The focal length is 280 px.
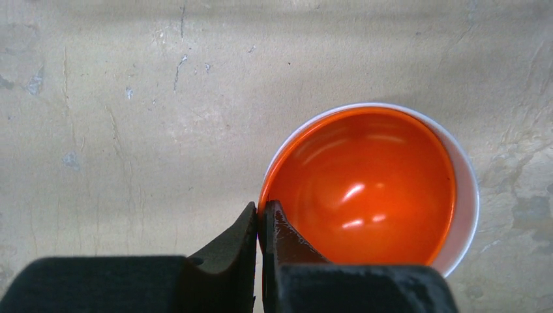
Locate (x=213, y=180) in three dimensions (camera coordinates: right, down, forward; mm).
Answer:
(-55, 17, 231)

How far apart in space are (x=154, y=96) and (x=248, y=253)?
0.187 meters

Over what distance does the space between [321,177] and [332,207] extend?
0.021 meters

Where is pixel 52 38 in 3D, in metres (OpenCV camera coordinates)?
(-0.187, -0.098, 0.226)

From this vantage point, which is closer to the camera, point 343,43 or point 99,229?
point 343,43

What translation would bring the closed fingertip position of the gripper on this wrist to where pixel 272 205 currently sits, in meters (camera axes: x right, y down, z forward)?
(0.004, -0.003, -0.017)

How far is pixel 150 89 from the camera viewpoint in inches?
8.80

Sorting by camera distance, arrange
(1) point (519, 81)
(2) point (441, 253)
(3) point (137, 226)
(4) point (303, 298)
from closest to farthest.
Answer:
(4) point (303, 298) → (2) point (441, 253) → (1) point (519, 81) → (3) point (137, 226)

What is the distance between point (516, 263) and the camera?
0.211m

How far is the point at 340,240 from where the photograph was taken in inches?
7.01

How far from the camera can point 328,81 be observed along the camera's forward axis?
0.204 m

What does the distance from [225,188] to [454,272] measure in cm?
19.4

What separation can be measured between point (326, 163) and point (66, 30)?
0.765 feet

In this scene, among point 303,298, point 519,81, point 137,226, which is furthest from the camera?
point 137,226

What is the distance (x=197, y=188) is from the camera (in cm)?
23.4

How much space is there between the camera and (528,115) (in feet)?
0.627

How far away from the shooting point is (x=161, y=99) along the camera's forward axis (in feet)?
0.734

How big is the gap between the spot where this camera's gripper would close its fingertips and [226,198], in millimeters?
92

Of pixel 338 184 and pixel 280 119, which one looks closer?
pixel 338 184

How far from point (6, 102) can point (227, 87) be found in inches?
7.89

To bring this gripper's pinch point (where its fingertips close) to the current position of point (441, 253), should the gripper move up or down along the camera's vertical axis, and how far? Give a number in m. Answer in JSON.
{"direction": "down", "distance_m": 0.030}

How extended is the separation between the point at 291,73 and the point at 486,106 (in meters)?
0.139

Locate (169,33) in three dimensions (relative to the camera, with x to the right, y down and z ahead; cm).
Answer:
(-8.5, -9.6, 21.3)

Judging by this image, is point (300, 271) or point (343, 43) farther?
point (343, 43)

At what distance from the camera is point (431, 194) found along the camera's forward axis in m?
0.168

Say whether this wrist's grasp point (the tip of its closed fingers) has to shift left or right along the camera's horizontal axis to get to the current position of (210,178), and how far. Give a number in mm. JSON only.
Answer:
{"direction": "left", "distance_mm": 50}

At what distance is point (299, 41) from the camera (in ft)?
0.663
